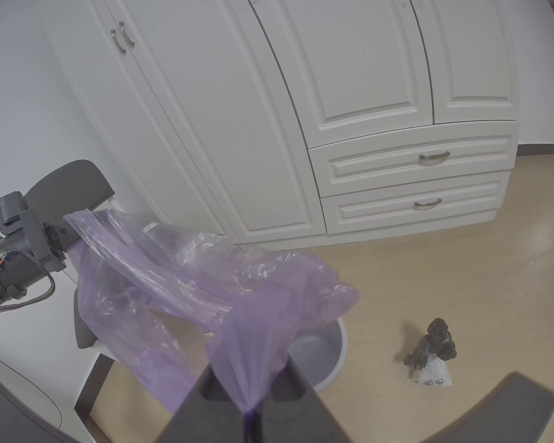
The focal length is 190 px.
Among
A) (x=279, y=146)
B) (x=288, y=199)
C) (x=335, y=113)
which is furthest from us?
(x=288, y=199)

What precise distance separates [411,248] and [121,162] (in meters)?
1.302

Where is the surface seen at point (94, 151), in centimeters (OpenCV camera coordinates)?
(-86.4, -35.9, 63.2)

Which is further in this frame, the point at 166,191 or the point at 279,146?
the point at 166,191

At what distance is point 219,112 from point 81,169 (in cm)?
54.5

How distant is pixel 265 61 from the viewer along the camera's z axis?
0.423m

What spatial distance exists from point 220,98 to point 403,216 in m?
0.757

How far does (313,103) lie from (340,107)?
0.240 ft

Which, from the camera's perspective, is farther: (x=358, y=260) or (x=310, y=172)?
(x=358, y=260)

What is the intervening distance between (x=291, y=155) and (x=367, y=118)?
0.834 feet

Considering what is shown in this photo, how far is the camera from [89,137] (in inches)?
23.03

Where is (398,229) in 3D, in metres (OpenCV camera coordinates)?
(0.501, 0.030, 0.724)

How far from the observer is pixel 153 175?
0.707 metres

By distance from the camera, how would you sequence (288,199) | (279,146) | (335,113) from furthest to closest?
(288,199) → (279,146) → (335,113)

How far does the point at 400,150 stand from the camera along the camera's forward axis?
52.1 cm

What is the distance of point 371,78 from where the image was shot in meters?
0.417

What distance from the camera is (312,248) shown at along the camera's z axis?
868mm

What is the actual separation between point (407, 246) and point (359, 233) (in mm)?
206

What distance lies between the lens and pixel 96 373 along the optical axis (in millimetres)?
486

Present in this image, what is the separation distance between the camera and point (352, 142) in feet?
1.761

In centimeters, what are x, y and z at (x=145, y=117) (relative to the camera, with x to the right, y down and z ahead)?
(-46.2, -38.9, 53.8)

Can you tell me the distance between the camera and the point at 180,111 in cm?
52.6

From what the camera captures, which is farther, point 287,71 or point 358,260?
point 358,260
